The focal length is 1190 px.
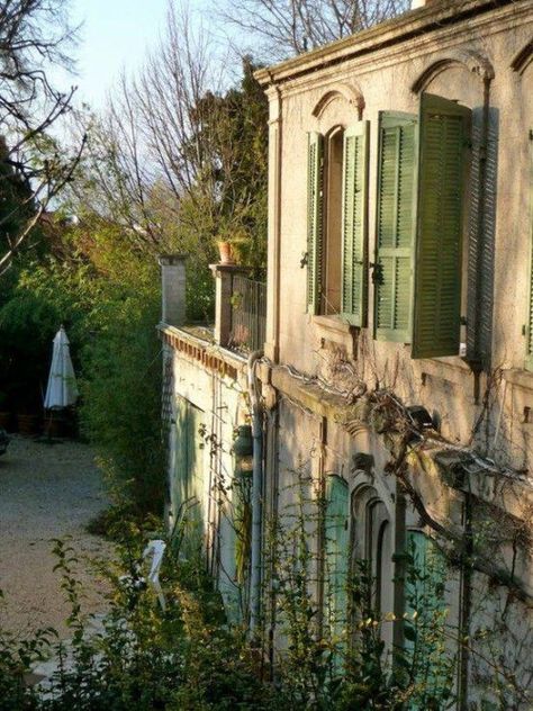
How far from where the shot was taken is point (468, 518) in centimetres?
755

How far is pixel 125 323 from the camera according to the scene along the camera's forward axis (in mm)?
21109

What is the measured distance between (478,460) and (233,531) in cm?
747

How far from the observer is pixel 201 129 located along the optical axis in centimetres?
2883

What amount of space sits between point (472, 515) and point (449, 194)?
6.69 ft

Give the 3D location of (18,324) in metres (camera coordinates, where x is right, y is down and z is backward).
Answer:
(-6.31, -0.79, -30.38)

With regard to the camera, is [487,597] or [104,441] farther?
[104,441]

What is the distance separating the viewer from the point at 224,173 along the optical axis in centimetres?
2783

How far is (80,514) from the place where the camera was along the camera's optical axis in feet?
71.9

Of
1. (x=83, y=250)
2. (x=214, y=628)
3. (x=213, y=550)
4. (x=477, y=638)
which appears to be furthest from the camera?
(x=83, y=250)

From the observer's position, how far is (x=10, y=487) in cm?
2427

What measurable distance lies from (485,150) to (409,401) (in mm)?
2102

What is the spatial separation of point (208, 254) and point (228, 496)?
10.7 metres

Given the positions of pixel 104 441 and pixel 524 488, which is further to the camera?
pixel 104 441

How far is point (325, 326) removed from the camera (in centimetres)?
1062

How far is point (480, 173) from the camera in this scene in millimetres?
7441

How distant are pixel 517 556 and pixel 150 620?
2.61 m

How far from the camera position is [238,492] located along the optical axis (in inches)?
547

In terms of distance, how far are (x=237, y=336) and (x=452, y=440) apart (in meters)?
7.24

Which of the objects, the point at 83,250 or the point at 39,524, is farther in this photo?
the point at 83,250

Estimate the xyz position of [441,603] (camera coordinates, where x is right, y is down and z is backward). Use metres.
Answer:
(1.08, 1.53, -7.37)

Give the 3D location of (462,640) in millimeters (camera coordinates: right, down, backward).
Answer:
(1045, 1517, -6352)

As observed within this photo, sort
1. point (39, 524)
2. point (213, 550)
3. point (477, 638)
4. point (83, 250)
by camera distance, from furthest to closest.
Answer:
point (83, 250)
point (39, 524)
point (213, 550)
point (477, 638)
